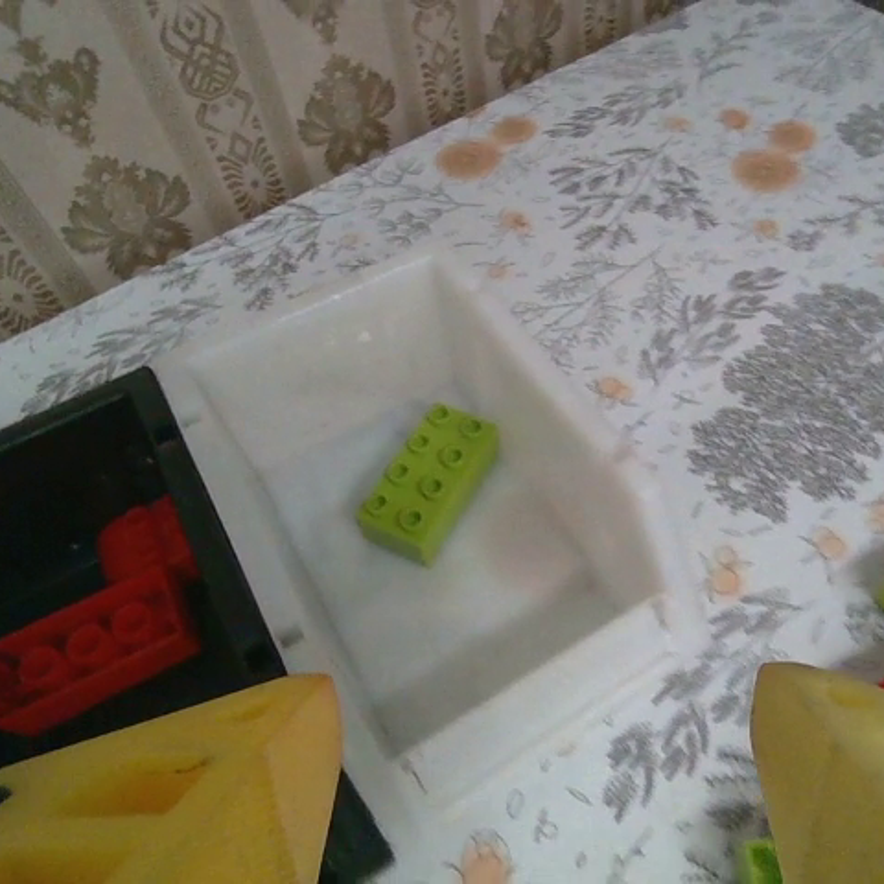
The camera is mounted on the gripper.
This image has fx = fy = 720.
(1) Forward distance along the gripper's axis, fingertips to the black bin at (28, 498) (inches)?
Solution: 5.9
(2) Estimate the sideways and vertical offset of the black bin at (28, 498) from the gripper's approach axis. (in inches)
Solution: 7.2 to the left, 2.3 down
